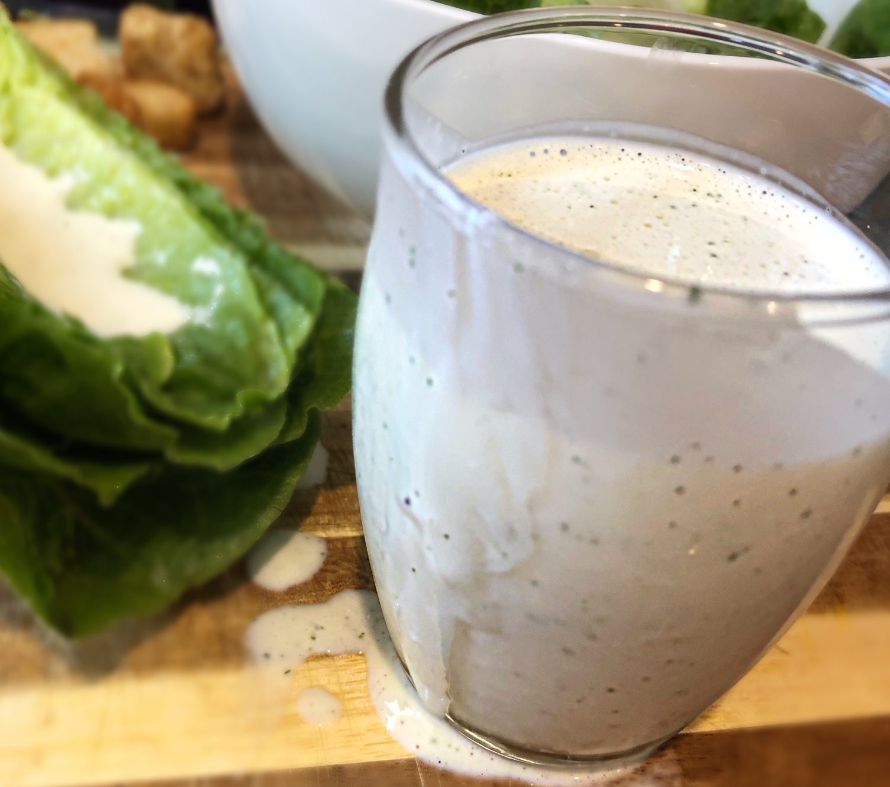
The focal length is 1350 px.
Question: Quick sanity check: the toasted bread cube located at (70, 45) more than 10 centimetres out from the camera?
A) Yes B) No
Answer: A

Question: distance camera the spot at pixel (345, 618)
A) 16 centimetres B) 7 centimetres C) 5 centimetres D) 10 centimetres
Answer: A

Question: Check which of the spot at pixel (481, 522) and the spot at pixel (368, 157) is farther from the camera.
A) the spot at pixel (368, 157) B) the spot at pixel (481, 522)
Answer: A

Question: How far away from the viewer does the spot at pixel (258, 676) sit?
A) 15 centimetres B) 28 centimetres C) 53 centimetres
Answer: A

Question: Please determine how far apart the toasted bread cube located at (70, 45) and the spot at pixel (258, 676) are.
A) 14 centimetres B) 5 centimetres C) 3 centimetres D) 9 centimetres
Answer: A

